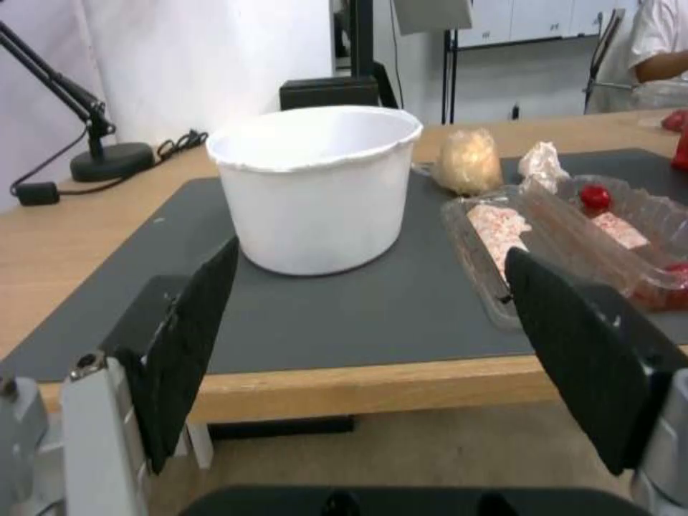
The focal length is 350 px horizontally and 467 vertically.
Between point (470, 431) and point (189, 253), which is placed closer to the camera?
point (189, 253)

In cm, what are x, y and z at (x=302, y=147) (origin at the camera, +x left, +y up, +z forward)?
(5.5, 11.5, 47.6)

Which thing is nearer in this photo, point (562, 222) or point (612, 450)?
point (612, 450)

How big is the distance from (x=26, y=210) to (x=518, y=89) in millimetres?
3352

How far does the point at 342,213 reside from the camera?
310 mm

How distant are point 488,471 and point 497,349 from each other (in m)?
0.96

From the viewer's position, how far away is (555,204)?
1.298 ft

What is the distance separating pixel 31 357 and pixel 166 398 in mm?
275

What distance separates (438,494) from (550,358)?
0.226 feet

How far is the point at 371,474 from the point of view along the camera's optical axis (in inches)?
41.85

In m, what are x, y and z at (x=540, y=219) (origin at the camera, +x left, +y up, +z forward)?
(-0.218, 0.033, 0.384)

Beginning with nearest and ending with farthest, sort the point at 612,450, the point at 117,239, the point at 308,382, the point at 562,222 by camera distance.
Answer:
the point at 612,450
the point at 308,382
the point at 562,222
the point at 117,239

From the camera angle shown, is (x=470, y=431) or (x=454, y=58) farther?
(x=454, y=58)

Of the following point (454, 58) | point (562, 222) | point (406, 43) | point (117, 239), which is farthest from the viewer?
point (406, 43)

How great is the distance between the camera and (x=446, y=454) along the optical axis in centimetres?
109.4

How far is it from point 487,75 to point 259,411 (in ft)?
10.71

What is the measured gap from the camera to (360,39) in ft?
3.01

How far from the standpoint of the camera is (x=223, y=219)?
462 mm

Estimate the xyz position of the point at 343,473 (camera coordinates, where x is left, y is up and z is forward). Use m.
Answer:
(-0.001, -0.495, 1.073)

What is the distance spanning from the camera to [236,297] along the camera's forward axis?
0.32 metres

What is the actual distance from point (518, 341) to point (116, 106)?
0.97m

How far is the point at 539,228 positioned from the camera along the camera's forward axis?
14.12 inches

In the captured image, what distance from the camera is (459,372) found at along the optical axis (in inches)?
9.51
